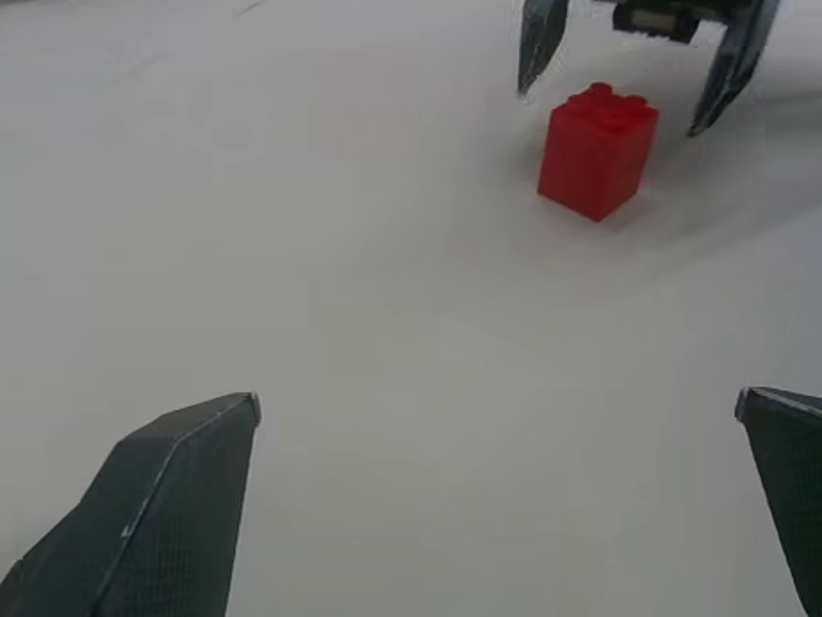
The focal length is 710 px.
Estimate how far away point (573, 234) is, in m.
0.263
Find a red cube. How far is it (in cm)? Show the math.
Location: (598, 141)
Edges: (576, 210), (613, 93)
Size in the image = √((613 - 576)² + (210 - 93)²) = 123 px
Physical size ≈ 4.6 cm
Distance = focal length · physical size / size in the image = 710 · 4.6 / 123 = 26.6 cm
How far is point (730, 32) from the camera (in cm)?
27.6
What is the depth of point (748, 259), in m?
0.253
